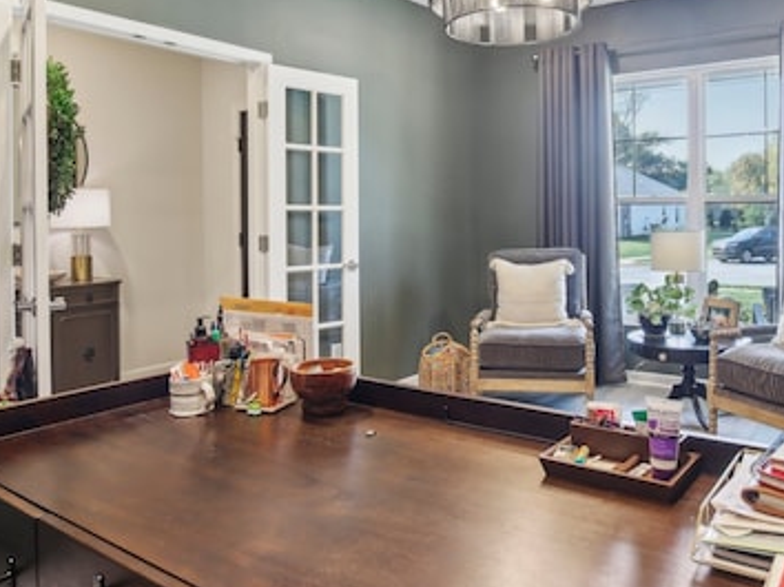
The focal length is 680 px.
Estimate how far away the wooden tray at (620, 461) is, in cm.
126.2
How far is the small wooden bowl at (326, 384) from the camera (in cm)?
164.6
